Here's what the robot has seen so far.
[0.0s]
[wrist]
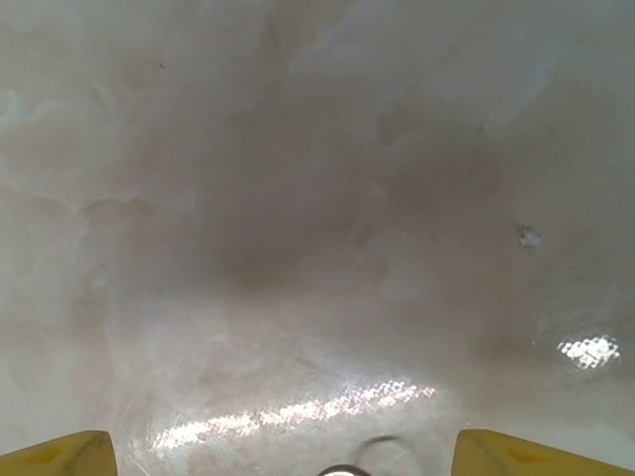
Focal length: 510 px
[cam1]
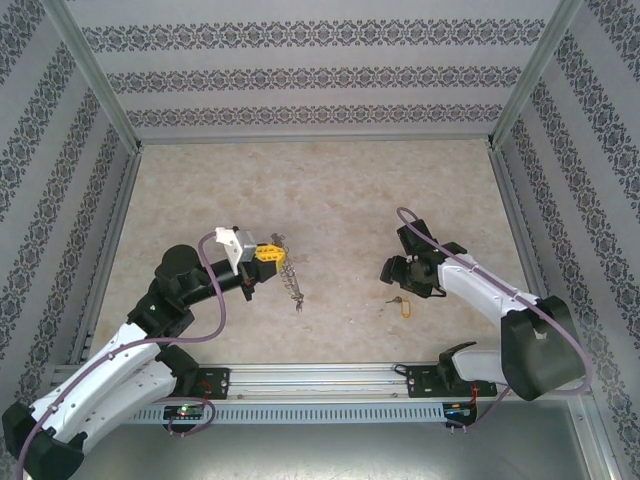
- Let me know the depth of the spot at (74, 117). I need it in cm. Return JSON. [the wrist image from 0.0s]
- {"answer_cm": 12}
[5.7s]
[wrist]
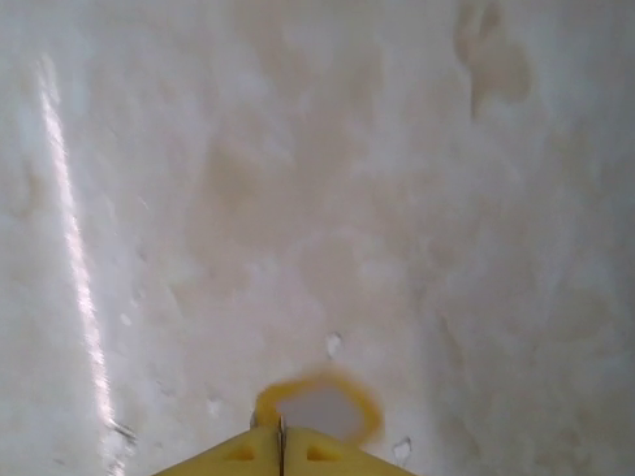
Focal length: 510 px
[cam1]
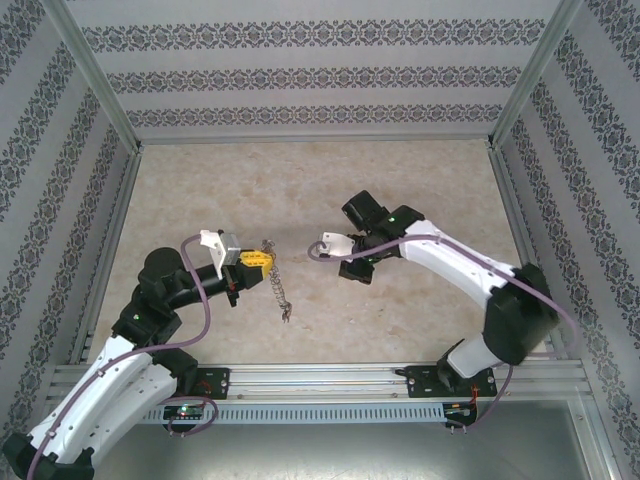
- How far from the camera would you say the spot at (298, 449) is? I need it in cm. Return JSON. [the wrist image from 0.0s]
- {"answer_cm": 12}
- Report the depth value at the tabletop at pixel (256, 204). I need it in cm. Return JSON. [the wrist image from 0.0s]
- {"answer_cm": 11}
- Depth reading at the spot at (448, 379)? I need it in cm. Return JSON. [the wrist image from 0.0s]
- {"answer_cm": 12}
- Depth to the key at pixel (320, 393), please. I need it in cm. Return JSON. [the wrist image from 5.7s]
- {"answer_cm": 20}
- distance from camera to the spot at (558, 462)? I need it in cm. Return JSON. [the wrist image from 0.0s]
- {"answer_cm": 8}
